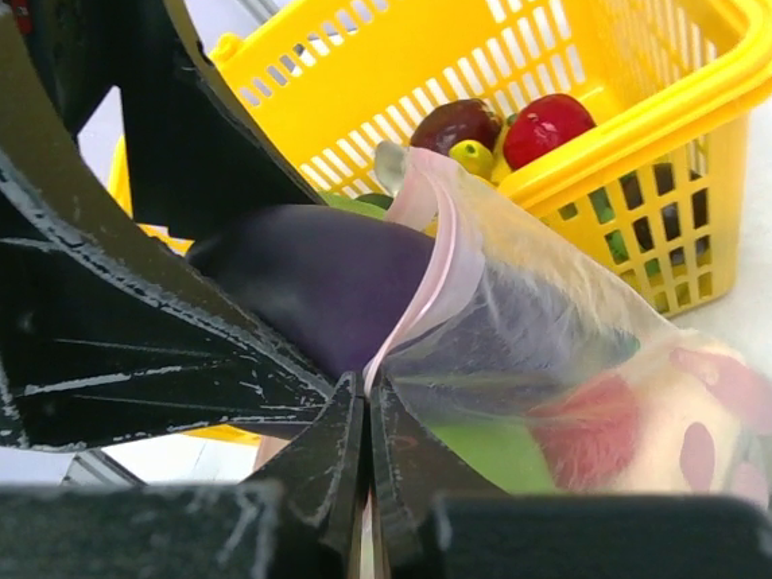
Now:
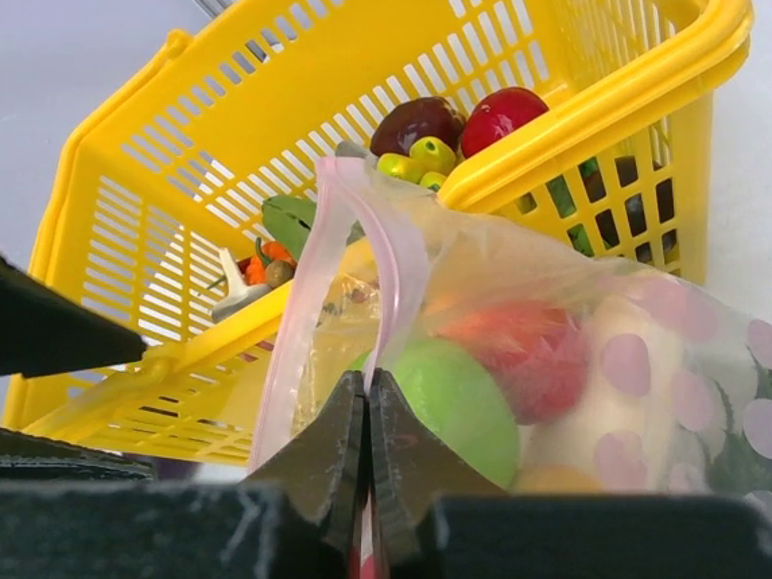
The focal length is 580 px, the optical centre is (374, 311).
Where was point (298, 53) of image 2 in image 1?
[343, 55]
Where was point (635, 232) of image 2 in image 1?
[669, 237]
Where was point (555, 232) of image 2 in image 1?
[594, 242]
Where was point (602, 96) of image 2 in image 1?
[646, 115]
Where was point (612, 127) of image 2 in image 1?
[654, 144]
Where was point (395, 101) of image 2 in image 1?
[434, 103]
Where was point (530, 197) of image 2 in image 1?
[572, 206]
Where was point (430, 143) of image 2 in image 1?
[470, 146]
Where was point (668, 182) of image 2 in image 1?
[704, 191]
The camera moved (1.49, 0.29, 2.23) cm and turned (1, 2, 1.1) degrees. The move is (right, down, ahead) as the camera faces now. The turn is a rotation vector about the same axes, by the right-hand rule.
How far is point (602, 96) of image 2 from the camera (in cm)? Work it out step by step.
Match in image 1: (646, 115)
Lens distortion: small
Corrected for the turn = (646, 115) rotated by (-1, -2, -1.1) degrees = (617, 124)
Disparity in y = 124 − 96 = 28 px
Pixels from centre = 124 − 311 = -187 px
Depth = (focal length × move down − pixels from centre × move ahead) ÷ disparity = (580 × 0.29 − (-187) × 2.23) ÷ 28 = (168.2 − (-417.01)) ÷ 28 = 585.21 ÷ 28 = 20.9 cm
